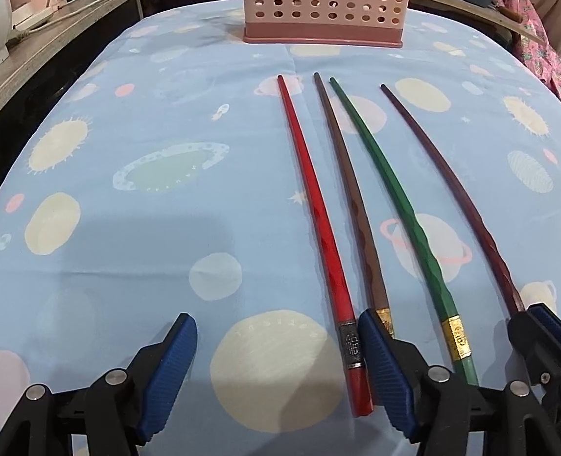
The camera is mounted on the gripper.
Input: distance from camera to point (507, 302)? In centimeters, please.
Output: I'd estimate 12.3cm.
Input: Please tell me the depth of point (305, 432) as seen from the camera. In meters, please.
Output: Depth: 0.097m.
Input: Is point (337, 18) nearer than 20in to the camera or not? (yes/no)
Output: yes
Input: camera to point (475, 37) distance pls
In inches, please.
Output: Depth: 14.9in.
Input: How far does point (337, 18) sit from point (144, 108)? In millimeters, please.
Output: It comes to 218mm.
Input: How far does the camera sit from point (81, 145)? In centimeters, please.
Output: I'd estimate 19.3cm.
